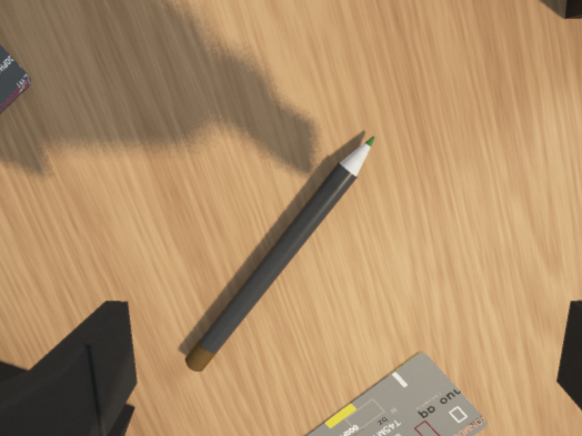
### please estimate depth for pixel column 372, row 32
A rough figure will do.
7 inches

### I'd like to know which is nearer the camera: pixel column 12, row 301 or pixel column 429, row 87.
pixel column 429, row 87

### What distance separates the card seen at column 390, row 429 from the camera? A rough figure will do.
9 inches

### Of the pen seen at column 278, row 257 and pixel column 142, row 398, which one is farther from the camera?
pixel column 142, row 398

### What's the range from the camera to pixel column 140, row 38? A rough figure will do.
7 inches

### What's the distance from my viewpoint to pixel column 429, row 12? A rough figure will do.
7 inches

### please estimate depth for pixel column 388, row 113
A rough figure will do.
7 inches

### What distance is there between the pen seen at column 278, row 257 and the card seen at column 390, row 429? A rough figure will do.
4 inches

